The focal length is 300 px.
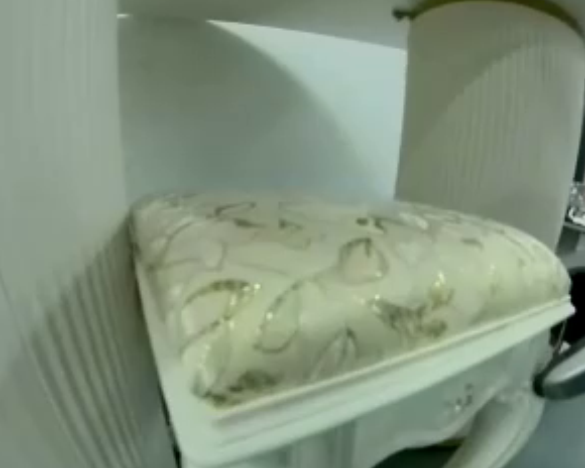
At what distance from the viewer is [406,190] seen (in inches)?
18.87

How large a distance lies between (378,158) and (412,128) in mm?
371

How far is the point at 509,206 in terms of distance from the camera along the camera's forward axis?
42.2cm

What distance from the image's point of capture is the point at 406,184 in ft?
1.574

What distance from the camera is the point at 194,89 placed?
1.875 ft

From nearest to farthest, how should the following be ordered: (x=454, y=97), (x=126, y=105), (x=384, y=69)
(x=454, y=97) → (x=126, y=105) → (x=384, y=69)

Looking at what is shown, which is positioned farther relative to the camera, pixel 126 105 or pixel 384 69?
pixel 384 69

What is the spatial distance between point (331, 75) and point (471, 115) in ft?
1.309

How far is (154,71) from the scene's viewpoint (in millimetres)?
527

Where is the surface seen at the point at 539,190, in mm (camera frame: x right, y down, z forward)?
(359, -87, 406)

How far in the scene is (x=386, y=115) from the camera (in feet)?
2.707

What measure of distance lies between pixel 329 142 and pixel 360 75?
0.194 m

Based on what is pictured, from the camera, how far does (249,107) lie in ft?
2.080

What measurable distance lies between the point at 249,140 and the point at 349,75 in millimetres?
311

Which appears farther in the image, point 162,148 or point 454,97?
point 162,148

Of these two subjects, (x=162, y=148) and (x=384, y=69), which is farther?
(x=384, y=69)

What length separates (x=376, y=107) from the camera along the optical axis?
2.635 ft

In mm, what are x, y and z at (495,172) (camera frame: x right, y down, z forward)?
(286, -103, 417)

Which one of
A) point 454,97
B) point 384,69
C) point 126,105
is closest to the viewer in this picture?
point 454,97

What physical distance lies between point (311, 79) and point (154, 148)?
0.372 metres

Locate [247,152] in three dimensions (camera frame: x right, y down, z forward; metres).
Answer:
(-0.091, -0.170, 0.647)

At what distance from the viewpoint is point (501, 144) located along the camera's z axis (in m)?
0.403

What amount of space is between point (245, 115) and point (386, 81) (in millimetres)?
412
